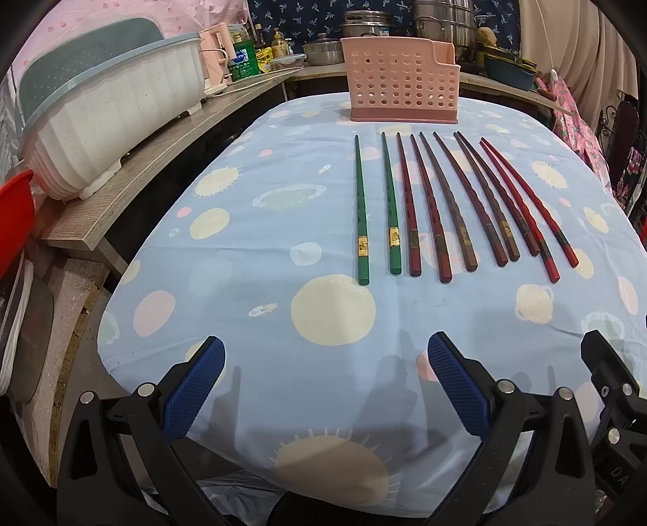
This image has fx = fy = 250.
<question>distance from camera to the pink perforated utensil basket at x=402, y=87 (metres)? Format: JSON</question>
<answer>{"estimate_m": 0.299}</answer>
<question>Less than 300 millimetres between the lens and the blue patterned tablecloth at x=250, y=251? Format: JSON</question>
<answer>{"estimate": true}</answer>
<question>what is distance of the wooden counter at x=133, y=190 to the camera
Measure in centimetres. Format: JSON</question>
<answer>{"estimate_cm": 21.8}</answer>
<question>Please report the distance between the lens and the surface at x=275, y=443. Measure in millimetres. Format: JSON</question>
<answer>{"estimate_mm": 106}</answer>
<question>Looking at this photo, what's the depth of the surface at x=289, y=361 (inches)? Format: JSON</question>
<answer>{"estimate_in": 5.4}</answer>
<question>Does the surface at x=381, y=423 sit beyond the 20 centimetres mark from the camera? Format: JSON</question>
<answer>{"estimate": false}</answer>
